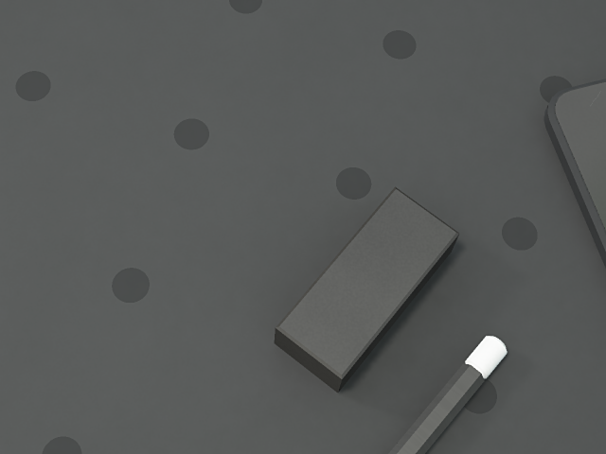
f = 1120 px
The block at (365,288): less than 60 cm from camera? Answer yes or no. yes
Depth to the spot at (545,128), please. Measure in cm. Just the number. 36.8
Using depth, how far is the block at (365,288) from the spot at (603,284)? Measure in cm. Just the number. 7.8
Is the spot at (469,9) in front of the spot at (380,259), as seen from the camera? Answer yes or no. no
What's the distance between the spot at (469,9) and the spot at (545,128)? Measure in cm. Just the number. 5.1
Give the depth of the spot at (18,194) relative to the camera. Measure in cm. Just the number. 35.2
